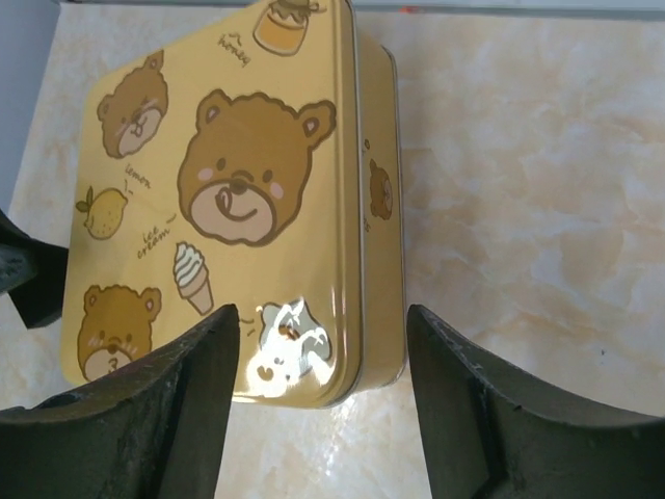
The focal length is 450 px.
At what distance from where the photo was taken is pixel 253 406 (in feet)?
0.872

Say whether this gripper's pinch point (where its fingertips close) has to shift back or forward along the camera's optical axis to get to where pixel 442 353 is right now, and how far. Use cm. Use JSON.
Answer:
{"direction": "back", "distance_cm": 4.7}

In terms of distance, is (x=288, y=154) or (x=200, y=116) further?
(x=200, y=116)

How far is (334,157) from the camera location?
176 mm

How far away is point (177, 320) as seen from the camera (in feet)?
0.687

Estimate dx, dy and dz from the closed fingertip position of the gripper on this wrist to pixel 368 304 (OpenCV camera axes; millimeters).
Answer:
(17, 0, 28)

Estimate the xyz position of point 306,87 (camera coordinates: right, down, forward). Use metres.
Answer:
(-0.011, -0.067, 0.187)

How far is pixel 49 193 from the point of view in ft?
1.485

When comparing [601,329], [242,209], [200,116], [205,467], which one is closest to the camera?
[205,467]

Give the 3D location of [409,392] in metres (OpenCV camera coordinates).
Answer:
(0.036, 0.067, 0.210)

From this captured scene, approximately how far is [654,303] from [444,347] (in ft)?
0.351

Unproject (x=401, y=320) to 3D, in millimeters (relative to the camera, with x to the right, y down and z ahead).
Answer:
(32, 33, 206)

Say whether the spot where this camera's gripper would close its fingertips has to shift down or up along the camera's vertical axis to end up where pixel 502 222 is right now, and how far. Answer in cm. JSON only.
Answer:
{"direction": "up", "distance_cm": 3.3}

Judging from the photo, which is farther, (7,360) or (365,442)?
(7,360)

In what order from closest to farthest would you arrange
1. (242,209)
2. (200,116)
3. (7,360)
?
1. (242,209)
2. (200,116)
3. (7,360)

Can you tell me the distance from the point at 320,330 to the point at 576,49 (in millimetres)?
156

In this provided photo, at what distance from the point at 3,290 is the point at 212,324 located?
0.160 metres

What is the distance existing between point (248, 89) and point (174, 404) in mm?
159

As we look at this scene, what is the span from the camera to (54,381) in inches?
16.01

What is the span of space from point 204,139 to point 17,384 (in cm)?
39.5

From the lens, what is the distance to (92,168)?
25.9 cm

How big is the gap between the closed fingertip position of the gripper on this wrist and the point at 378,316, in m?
0.041

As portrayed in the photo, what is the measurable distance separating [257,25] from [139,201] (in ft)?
0.347

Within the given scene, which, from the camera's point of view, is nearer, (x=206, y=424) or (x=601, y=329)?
(x=206, y=424)

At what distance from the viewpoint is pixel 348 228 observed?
173mm

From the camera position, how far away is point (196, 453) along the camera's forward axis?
0.322 feet

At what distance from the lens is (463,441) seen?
0.280 feet
